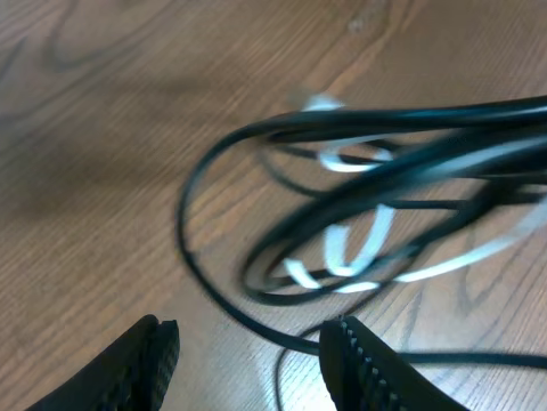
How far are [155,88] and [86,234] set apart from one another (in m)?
0.161

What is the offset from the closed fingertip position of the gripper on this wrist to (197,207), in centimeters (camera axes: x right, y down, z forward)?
(-6.6, -3.2, 25.8)

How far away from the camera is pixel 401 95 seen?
0.418 meters

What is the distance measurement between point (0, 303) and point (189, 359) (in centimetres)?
17.2

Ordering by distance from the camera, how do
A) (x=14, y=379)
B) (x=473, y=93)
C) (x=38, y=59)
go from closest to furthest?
1. (x=14, y=379)
2. (x=38, y=59)
3. (x=473, y=93)

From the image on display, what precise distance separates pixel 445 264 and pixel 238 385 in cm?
23.4

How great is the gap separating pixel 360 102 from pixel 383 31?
0.097 metres

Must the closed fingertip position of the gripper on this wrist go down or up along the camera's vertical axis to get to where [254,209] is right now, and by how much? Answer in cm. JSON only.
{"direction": "up", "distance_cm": 3.0}

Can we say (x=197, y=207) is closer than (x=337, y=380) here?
No

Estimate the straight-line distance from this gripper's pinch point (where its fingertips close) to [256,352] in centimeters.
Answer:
25.9

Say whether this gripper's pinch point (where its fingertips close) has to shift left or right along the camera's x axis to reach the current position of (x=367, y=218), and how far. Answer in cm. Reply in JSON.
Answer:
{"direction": "right", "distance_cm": 10.1}

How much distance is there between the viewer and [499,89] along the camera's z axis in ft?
1.446

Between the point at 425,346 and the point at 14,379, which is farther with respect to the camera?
the point at 425,346

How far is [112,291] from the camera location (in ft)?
1.060

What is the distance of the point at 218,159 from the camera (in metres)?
0.366

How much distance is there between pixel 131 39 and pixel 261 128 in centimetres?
16.7

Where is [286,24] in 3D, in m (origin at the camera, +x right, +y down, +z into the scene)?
(0.014, -0.201, 0.413)

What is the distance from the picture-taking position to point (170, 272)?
1.100 feet

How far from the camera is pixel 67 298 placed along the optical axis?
0.315 meters

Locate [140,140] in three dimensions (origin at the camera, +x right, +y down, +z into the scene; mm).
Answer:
(-131, -63, 357)

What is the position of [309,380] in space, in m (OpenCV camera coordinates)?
(0.032, 0.159, 0.337)

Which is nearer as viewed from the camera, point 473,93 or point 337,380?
point 337,380

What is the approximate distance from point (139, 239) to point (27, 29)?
0.249 meters

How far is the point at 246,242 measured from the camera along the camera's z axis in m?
0.353

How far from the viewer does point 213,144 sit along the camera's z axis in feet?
1.210

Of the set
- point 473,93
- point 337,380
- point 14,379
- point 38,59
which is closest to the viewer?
point 337,380

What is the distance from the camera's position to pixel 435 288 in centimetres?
37.6
